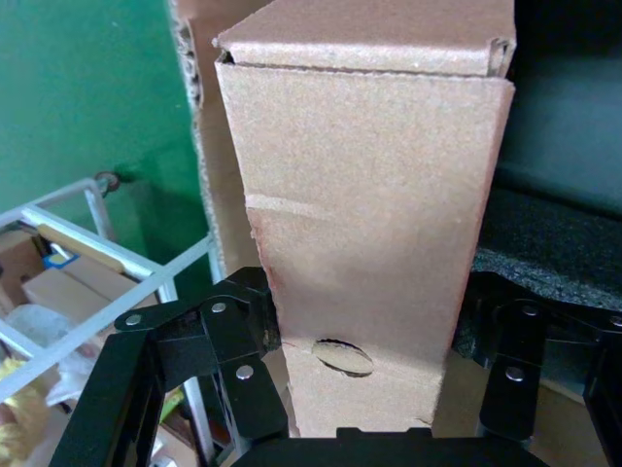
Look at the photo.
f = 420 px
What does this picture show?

A black two-jawed gripper is positioned around a tall brown cardboard box, with a green surface and a white-framed rack of assorted items to the left.

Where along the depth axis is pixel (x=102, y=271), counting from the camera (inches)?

41.0

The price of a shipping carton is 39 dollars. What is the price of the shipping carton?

The shipping carton costs 39 dollars.

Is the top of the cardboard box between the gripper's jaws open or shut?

The top of the box is shut.

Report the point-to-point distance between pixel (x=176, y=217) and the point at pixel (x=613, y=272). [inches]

45.6

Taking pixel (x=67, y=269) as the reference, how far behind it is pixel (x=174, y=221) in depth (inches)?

8.6

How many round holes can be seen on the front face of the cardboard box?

There is one round hole on the front face of the box.

